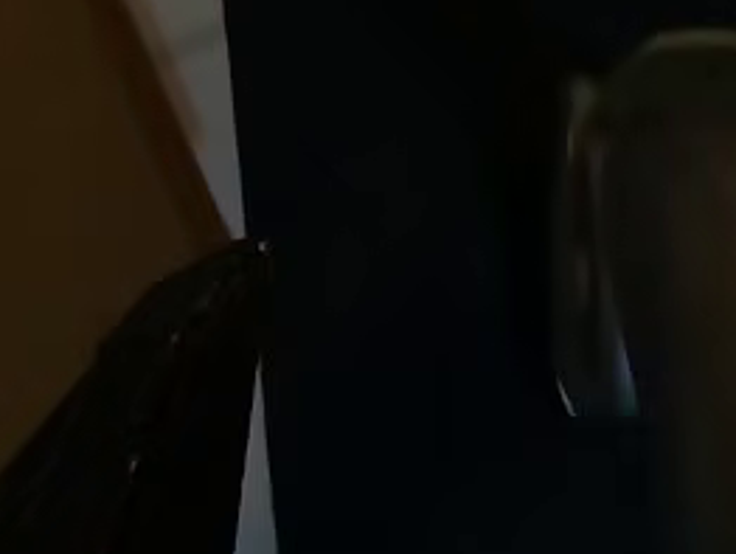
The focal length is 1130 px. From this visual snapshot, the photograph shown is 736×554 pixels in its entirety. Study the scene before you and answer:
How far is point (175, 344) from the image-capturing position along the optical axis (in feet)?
0.295

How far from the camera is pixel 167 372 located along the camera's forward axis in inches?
3.42

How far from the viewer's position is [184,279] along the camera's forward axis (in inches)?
4.08

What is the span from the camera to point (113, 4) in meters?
0.490

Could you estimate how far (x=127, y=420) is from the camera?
0.082m

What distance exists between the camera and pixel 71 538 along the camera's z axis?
0.074 metres

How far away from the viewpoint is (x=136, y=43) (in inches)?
19.63

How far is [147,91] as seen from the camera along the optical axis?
1.625 feet
